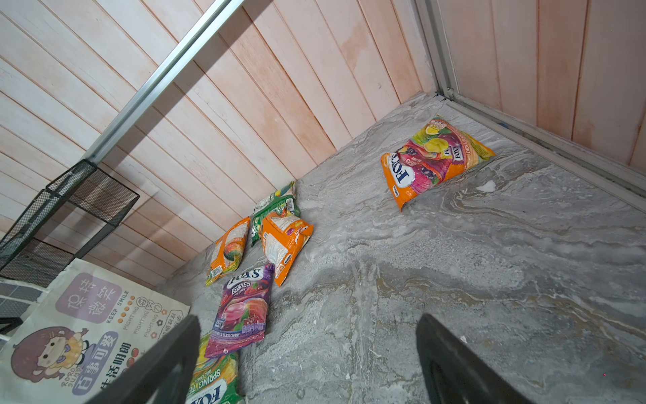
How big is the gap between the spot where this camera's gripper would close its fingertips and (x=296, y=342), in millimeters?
318

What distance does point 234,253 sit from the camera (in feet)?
1.917

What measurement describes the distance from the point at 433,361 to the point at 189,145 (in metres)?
0.630

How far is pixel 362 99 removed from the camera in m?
0.537

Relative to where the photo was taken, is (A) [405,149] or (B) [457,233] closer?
(B) [457,233]

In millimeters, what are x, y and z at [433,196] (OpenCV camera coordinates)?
(200, -4, 366)

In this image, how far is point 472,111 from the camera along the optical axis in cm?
43.4

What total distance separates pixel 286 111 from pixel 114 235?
666 millimetres

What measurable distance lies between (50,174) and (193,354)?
2.664 ft

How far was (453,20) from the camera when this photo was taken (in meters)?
0.397

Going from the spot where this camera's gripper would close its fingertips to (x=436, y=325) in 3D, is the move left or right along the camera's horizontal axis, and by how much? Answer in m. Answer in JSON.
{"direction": "right", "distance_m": 0.047}

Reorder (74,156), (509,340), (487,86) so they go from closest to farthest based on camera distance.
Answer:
(509,340)
(487,86)
(74,156)

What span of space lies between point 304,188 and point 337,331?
35.4cm

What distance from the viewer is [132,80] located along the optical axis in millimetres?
483

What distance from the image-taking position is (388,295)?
31.8 cm

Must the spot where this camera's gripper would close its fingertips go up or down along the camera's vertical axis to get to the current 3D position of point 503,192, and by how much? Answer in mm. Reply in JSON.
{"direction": "up", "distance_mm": 59}

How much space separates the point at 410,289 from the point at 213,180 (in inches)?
21.72

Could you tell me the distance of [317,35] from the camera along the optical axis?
1.508ft

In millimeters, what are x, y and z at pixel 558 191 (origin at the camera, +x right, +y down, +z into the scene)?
(294, -9, 266)

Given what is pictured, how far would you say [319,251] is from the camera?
0.450m

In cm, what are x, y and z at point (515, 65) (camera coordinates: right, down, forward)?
(30.8, -18.6, 33.6)

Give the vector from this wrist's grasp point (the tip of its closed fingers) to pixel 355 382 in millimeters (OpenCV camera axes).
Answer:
(57, 163, 186)

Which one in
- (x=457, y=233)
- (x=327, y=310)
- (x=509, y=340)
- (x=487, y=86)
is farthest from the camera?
(x=487, y=86)

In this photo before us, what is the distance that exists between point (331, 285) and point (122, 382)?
35.6cm

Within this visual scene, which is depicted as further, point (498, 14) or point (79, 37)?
point (79, 37)

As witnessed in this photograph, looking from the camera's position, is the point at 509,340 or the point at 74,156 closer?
the point at 509,340

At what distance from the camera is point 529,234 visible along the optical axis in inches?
10.24
